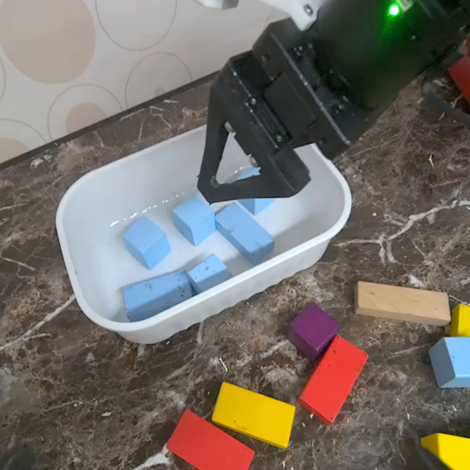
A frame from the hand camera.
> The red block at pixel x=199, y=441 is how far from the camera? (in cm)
27.5 cm from the camera.
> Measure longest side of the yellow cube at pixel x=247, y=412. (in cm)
Roughly 5.9 cm at its longest.
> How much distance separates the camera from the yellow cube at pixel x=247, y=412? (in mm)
Around 283 mm.
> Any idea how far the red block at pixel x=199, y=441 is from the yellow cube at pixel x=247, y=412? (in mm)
41 mm or so.
